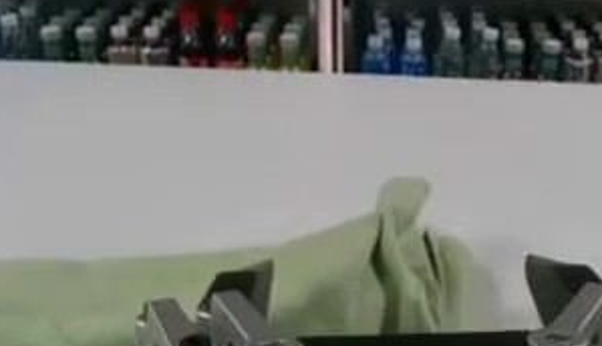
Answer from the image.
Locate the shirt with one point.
<69, 342>
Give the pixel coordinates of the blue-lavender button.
Blue-lavender button not found.
